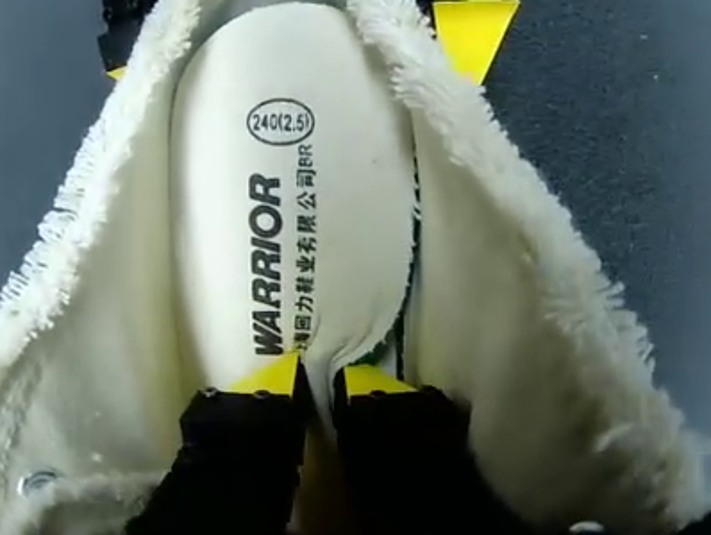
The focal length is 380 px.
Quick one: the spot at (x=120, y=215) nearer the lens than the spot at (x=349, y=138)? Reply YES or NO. YES.
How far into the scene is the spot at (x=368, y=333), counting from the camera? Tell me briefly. Approximately 10 cm.
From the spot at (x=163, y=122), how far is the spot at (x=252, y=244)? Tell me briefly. Around 4 cm.
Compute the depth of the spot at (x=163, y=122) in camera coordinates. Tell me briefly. Estimated at 8 cm.
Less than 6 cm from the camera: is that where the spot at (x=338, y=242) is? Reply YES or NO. NO.
